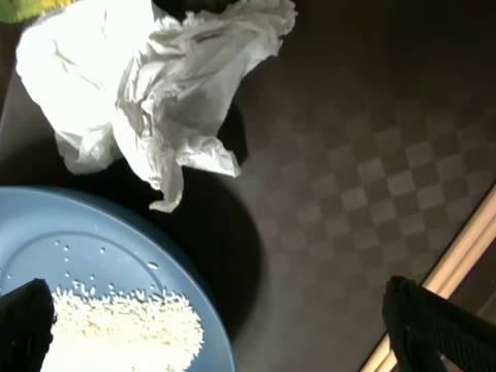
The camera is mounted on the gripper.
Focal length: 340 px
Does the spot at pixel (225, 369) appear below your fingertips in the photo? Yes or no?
yes
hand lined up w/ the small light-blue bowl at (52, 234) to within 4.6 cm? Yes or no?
no
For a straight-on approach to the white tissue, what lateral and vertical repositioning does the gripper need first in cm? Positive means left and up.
3.5, 5.4
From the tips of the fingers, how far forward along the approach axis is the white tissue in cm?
8.3
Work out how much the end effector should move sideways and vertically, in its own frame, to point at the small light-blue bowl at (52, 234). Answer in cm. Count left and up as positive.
9.9, -4.2
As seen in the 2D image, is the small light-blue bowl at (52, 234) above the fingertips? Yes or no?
yes
